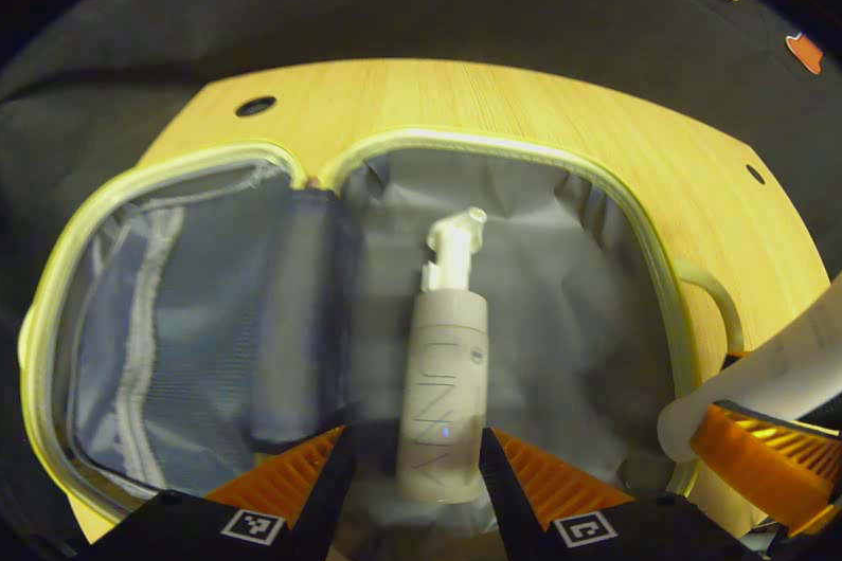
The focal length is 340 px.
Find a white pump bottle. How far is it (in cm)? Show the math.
Pixel: (449, 339)
Endpoints: (408, 353), (489, 356)
Size in the image = sqrt((489 - 408)^2 + (356 - 353)^2) = 81 px
Actual size: about 4.1 cm
Depth = focal length * actual size / size in the image = 340 * 4.1 / 81 = 17.2 cm
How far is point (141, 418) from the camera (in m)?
0.157
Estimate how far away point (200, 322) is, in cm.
18.8
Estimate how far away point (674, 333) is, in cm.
16.4
